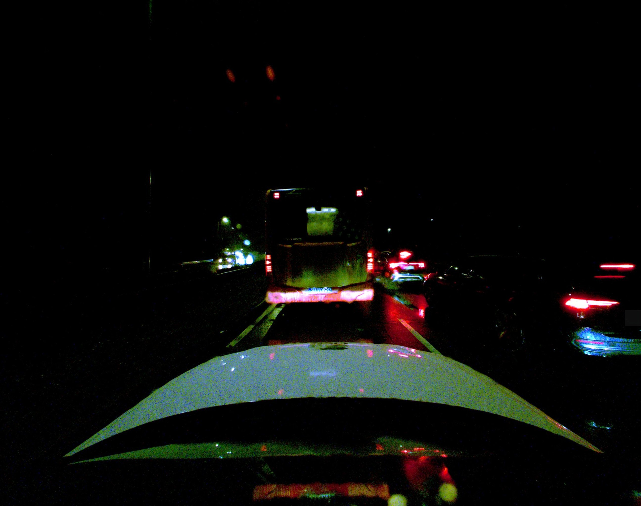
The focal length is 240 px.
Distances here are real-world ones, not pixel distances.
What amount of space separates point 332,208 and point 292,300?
7.44ft

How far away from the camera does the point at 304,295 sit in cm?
547

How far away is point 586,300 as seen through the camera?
285cm

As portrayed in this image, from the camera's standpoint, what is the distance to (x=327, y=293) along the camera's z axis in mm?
5480

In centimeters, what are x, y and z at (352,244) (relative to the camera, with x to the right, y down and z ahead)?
(63, -15, 547)

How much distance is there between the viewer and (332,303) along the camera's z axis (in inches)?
213

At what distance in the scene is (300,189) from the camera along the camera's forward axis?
548cm

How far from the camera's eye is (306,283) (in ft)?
17.9

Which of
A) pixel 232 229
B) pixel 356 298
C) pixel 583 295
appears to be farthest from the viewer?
pixel 232 229

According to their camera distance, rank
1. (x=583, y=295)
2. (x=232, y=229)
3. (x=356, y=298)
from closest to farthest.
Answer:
(x=583, y=295) < (x=356, y=298) < (x=232, y=229)

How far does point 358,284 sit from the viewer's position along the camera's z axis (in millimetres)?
5496

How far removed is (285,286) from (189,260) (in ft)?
96.6

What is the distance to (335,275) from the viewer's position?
5489 millimetres

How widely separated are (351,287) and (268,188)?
2.92m

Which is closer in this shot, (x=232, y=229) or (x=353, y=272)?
(x=353, y=272)

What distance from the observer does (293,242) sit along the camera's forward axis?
5573mm

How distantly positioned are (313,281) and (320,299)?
435 millimetres

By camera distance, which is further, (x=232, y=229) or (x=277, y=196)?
(x=232, y=229)

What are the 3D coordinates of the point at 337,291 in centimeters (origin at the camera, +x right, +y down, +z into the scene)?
(29, 90, 549)

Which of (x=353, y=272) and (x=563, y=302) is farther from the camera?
(x=353, y=272)

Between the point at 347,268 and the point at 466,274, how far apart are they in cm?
250

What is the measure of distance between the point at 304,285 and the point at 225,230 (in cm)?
5319

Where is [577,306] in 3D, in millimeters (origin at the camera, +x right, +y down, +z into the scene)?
(2958, 636, 2815)
